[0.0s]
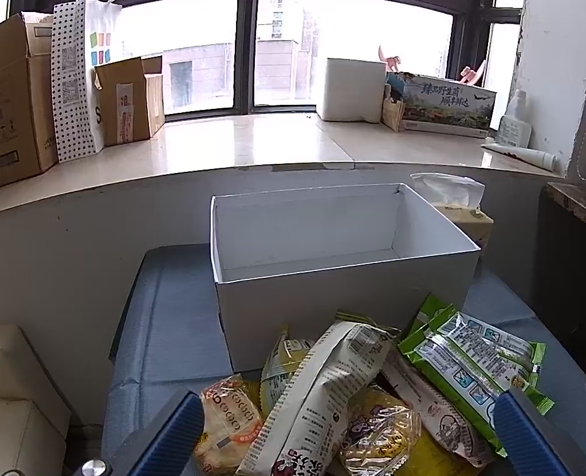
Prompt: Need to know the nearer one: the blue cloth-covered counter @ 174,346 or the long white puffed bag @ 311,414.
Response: The long white puffed bag.

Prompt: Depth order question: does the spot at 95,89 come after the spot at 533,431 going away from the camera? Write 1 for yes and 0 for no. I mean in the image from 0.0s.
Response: 1

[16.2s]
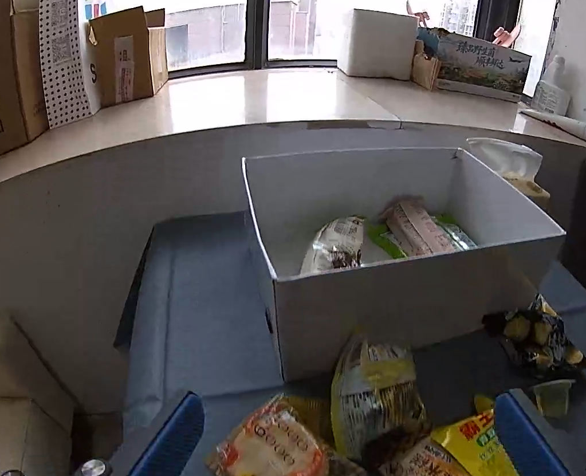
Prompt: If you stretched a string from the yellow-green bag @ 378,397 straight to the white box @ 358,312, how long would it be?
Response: 6.7 centimeters.

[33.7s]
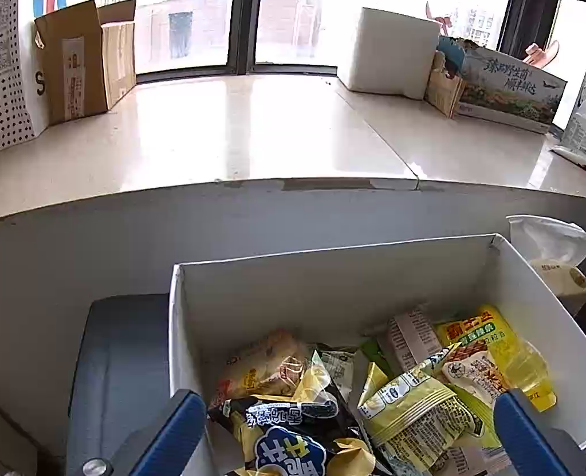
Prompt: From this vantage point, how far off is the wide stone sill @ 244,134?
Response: 42.4 centimeters.

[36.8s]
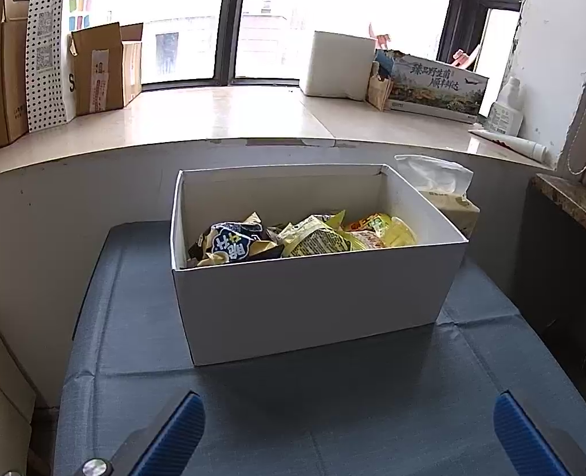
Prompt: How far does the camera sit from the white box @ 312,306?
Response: 32.1 centimeters.

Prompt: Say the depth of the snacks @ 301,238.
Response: 36.8 centimeters.

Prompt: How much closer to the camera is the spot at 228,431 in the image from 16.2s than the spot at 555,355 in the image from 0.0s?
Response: 10.3 centimeters.

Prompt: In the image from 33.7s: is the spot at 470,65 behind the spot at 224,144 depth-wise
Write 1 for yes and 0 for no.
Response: 1

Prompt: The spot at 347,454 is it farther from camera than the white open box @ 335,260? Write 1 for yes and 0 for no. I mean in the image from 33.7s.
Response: 0

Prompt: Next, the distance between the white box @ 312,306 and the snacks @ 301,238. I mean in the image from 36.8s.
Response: 7.9 centimeters.

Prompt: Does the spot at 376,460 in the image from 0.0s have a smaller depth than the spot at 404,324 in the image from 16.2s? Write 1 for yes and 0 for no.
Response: 1

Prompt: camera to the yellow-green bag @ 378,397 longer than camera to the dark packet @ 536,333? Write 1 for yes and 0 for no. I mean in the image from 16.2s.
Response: 0

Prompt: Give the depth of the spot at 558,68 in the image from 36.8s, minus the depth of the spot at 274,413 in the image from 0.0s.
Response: 35.5 centimeters.

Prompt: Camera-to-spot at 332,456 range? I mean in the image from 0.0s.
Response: 22.3 centimeters.

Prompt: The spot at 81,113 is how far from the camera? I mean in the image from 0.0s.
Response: 69.0 centimeters.

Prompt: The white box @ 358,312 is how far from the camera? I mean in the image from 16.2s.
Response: 25.5 centimeters.

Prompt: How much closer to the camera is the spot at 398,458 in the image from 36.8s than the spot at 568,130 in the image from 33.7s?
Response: 32.3 centimeters.

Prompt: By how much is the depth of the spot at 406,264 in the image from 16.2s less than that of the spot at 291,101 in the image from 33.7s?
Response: 32.1 centimeters.

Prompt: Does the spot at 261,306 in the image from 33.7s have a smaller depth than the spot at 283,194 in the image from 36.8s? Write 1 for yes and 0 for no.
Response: 1

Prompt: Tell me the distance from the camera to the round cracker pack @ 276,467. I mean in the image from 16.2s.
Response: 19.9 centimeters.

